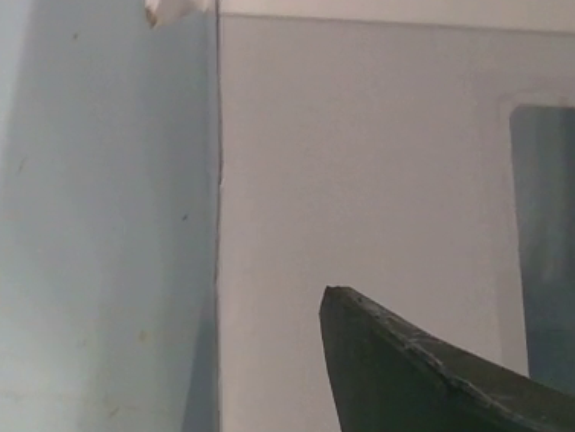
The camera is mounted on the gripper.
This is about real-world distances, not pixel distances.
Q: dist the point at column 122, row 11 to the point at column 569, row 206?
A: around 233 millimeters
Q: checking depth order, the point at column 400, row 322 or the point at column 569, row 206 nearer the camera?
A: the point at column 400, row 322
Q: Where along the depth axis is the point at column 29, row 6, counting from the camera?
A: around 298 millimeters
Q: Could you estimate how far the point at column 84, row 208 is from the camera?
A: around 307 millimeters
Q: Estimate how far from the lens the point at column 558, row 373 is.
A: around 327 millimeters
Q: Work out how far the point at column 122, row 11 is from the camera's viewpoint.
A: around 313 millimeters
